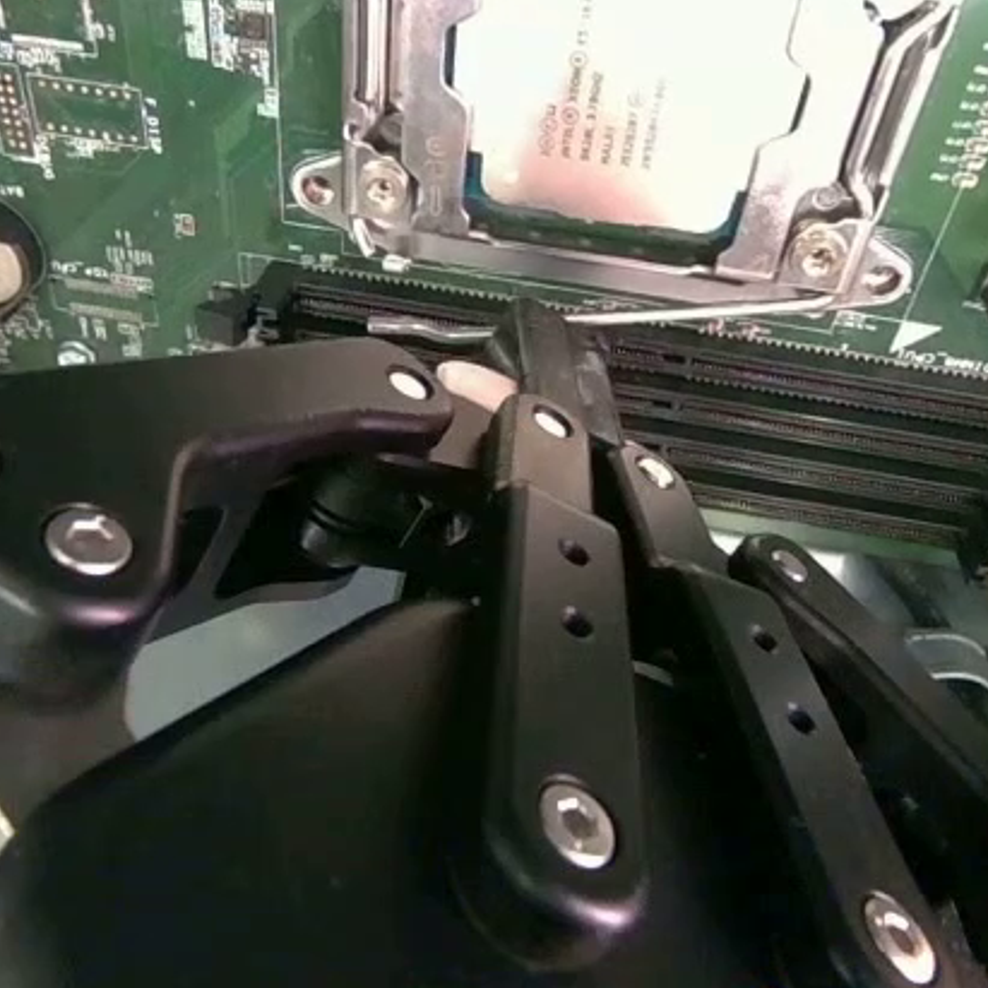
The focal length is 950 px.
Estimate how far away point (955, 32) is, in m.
0.131
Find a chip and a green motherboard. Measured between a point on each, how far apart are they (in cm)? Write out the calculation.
Chip: at (643, 94), depth ≈ 13.7 cm
Green motherboard: at (92, 39), depth ≈ 15.4 cm
Offset across the image ≈ 8.8 cm
Depth offset = 15.4 - 13.7 = 1.7 cm
Distance = √(offset across the image² + depth offset²) = √(8.8² + 1.7²) = 9.0 cm
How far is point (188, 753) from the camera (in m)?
0.064
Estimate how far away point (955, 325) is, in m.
0.160
